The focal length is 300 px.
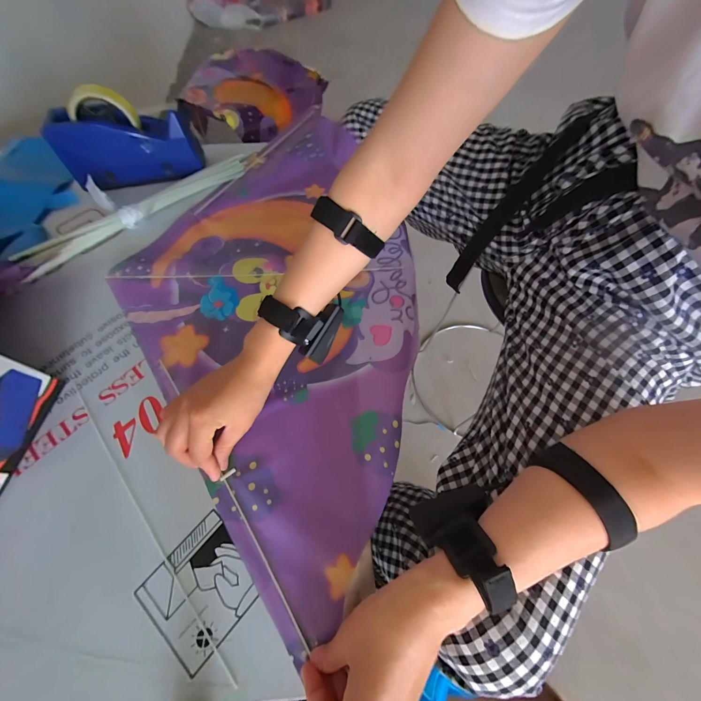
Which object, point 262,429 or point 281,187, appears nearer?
point 262,429

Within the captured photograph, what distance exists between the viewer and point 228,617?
0.277 metres

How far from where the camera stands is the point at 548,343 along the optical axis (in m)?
0.350

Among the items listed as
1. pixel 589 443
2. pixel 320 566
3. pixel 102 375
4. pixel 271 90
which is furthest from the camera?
pixel 271 90

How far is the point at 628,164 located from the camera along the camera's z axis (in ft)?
0.918

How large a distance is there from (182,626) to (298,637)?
4.15 inches

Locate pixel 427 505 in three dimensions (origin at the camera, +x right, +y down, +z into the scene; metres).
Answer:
(0.075, 0.151, 0.297)

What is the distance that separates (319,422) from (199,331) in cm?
20.5

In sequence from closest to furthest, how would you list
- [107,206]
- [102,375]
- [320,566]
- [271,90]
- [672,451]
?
1. [672,451]
2. [320,566]
3. [102,375]
4. [107,206]
5. [271,90]

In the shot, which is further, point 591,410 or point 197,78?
point 197,78

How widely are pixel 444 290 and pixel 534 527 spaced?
85.8cm

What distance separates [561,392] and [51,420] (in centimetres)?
57.0

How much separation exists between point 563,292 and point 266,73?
915 mm

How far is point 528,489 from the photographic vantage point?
0.251 m

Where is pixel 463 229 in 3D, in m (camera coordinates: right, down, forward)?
(0.163, -0.175, 0.441)

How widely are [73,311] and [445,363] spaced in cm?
86.3

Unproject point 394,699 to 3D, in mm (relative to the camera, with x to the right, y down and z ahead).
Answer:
(29, 233, 203)

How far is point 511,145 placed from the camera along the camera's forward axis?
0.427 metres

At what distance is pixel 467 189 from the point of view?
0.445 meters

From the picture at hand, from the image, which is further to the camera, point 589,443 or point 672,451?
point 589,443

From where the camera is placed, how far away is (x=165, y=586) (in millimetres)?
287

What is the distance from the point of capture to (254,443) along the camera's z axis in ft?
1.126

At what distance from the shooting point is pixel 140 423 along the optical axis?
35.3 centimetres
